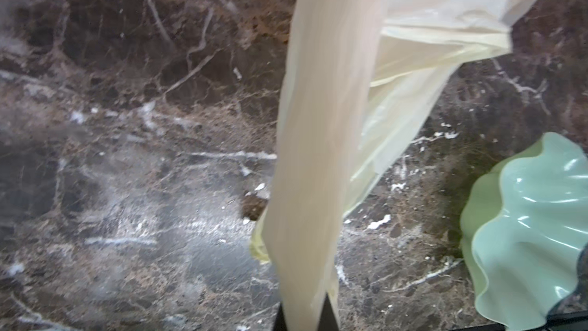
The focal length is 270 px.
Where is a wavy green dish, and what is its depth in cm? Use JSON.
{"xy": [528, 221], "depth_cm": 38.0}
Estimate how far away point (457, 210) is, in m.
0.342
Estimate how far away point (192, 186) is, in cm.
21.6
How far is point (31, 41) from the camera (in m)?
0.169
